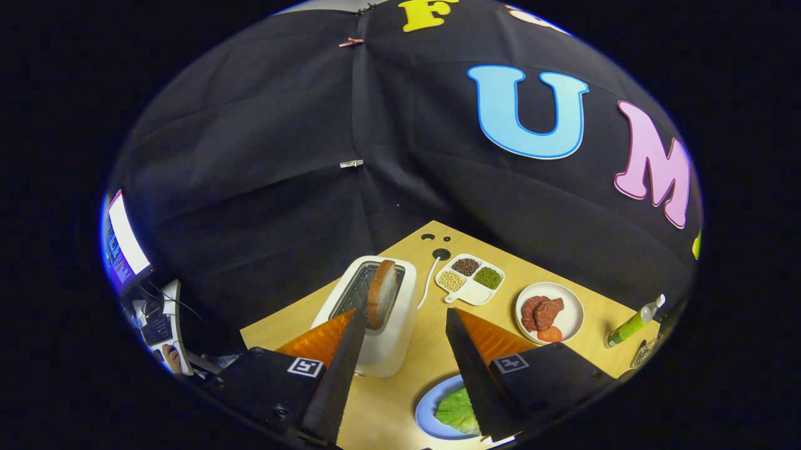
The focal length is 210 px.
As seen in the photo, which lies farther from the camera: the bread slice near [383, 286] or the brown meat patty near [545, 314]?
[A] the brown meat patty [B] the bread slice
A
